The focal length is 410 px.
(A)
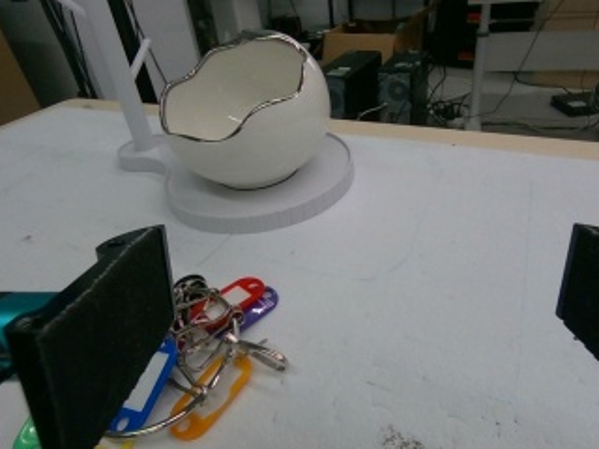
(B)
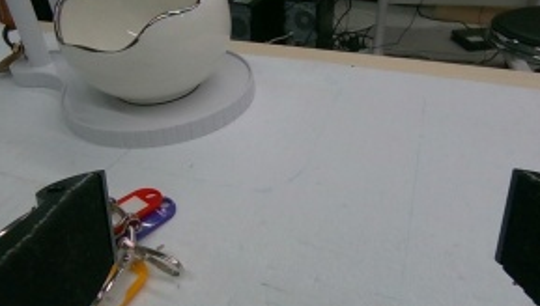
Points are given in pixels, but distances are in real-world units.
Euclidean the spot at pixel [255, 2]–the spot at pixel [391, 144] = 145 centimetres
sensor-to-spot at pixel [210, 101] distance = 33 centimetres
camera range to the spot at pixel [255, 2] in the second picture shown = 161 centimetres
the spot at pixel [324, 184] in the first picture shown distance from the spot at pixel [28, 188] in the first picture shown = 31 centimetres
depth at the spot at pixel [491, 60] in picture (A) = 156 centimetres
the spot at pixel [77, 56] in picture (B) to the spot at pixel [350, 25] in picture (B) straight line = 226 centimetres
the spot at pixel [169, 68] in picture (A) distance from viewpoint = 230 centimetres
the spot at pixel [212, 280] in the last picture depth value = 20 centimetres
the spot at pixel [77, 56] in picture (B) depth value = 28 centimetres
